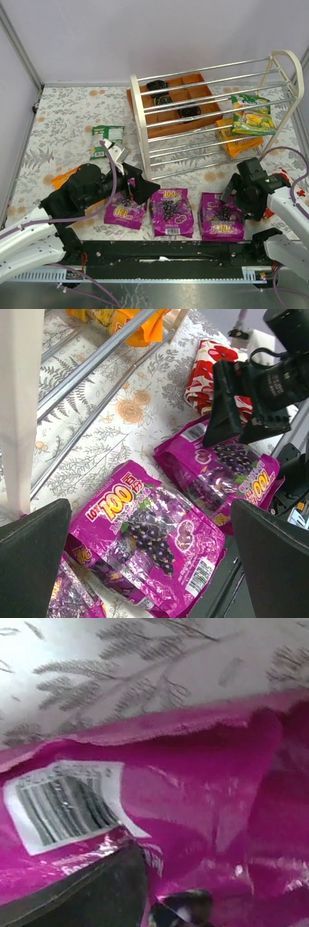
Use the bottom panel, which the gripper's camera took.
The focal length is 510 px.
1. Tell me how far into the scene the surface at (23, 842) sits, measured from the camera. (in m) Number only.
0.156
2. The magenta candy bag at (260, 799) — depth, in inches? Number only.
5.0
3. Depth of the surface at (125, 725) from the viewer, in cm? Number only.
16.5
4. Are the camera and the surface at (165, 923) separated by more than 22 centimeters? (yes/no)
no
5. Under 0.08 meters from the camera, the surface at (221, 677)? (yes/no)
no
